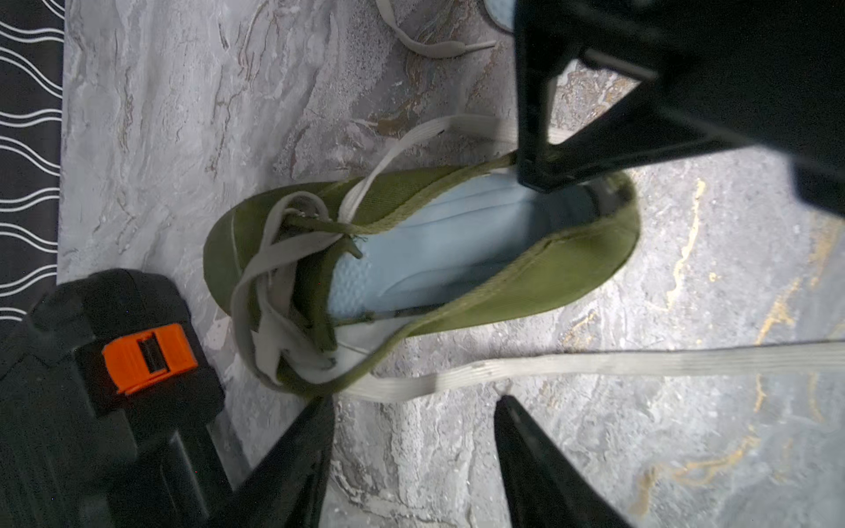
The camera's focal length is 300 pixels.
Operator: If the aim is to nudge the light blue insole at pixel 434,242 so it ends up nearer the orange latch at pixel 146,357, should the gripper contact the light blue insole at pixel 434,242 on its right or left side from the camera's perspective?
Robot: right
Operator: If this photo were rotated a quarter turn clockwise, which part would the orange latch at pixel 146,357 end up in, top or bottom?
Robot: top
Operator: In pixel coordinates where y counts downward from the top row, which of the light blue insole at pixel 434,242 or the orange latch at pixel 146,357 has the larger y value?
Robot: the orange latch
